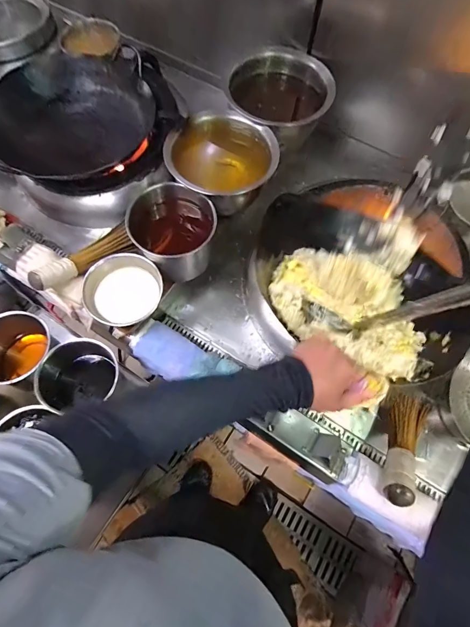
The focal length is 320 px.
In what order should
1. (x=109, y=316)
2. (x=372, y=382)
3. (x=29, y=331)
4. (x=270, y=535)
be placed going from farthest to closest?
(x=270, y=535)
(x=29, y=331)
(x=109, y=316)
(x=372, y=382)

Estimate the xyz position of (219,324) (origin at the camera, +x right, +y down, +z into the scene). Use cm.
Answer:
(-4.0, 3.2, 82.5)

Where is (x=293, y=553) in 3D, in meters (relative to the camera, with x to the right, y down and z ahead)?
(0.238, 0.979, 1.224)

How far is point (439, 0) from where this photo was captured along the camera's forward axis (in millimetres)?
780

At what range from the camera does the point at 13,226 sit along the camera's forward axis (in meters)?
0.81

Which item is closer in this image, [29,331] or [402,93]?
[29,331]

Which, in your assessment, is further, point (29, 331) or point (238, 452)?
point (238, 452)

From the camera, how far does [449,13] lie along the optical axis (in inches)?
30.92

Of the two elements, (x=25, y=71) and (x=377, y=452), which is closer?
(x=377, y=452)

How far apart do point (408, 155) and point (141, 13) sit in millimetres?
1050

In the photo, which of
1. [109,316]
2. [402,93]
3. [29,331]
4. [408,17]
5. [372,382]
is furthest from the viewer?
[402,93]

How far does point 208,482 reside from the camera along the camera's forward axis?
1.28 metres

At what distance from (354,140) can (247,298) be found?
61.7cm

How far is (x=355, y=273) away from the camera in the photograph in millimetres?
622

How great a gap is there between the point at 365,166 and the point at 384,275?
626 millimetres

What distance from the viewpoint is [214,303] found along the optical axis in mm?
847

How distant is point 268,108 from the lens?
0.95 m

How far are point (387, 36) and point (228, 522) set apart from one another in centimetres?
165.7

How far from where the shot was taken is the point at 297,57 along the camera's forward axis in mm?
873

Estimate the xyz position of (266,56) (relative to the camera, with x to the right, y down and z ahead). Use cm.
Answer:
(8.2, -66.2, 87.2)

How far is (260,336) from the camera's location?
811 millimetres

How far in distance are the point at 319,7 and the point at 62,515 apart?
1132 mm

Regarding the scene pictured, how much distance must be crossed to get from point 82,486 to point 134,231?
23.24 inches
